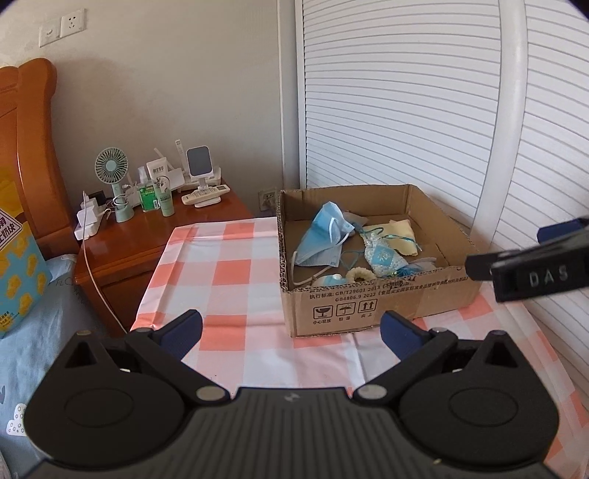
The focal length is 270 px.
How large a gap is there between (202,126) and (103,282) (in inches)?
24.38

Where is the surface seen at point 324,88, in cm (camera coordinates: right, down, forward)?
(10.9, -51.7, 78.8)

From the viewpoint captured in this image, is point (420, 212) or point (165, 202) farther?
point (165, 202)

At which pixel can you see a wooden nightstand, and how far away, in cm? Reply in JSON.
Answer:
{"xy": [155, 236], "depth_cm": 61.0}

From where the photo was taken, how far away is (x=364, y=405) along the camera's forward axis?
0.057 metres

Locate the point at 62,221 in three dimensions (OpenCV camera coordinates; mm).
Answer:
(-643, -71, 570)

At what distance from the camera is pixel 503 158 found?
1.134 ft

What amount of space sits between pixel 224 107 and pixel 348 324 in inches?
34.06

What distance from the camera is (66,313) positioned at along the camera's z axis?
1.444ft

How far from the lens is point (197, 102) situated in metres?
0.810

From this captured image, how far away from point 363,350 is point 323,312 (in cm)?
6.8

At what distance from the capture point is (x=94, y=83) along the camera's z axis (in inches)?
23.18

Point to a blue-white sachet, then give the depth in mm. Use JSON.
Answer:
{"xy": [383, 258], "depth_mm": 355}

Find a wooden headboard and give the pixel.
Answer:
(30, 147)

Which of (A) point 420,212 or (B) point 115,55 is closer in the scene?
(A) point 420,212

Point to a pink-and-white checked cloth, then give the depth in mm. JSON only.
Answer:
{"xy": [221, 273], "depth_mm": 408}

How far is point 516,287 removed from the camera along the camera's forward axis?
0.102 metres

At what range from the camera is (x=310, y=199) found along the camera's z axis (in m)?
0.476

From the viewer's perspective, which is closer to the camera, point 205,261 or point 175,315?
point 175,315

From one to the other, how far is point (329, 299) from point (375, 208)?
286mm

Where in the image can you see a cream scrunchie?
[355,275]

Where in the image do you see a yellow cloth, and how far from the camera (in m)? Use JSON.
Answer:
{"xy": [405, 247], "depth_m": 0.396}

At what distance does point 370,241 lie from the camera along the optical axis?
39.0 centimetres
